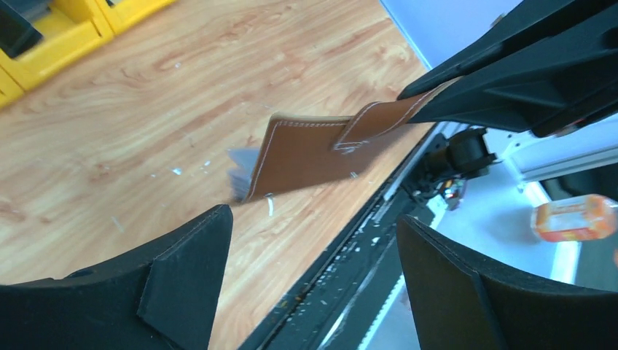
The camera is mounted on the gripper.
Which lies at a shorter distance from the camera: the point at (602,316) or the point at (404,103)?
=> point at (602,316)
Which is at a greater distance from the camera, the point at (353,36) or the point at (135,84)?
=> point at (353,36)
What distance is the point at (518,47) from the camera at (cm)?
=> 13.6
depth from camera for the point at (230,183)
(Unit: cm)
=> 44.5
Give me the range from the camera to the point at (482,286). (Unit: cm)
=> 7.2
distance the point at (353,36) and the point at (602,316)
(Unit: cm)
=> 69.8
